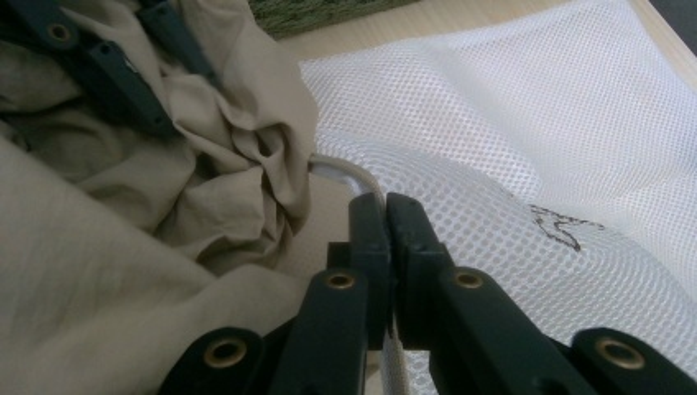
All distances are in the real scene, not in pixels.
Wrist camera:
Operator: What's the distance between the point at (311,168) and the point at (180,114)?
Robot: Best guess: 5.7 cm.
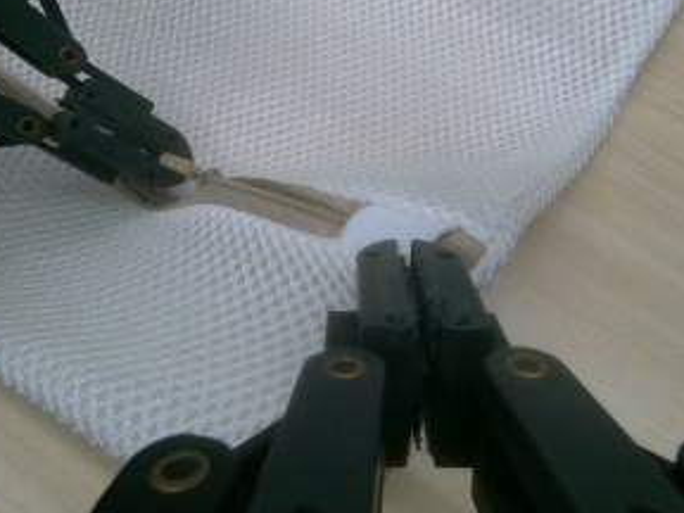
Operator: What's the distance between the point at (238,264) and the point at (495,200)?
Robot: Best guess: 8.7 cm.
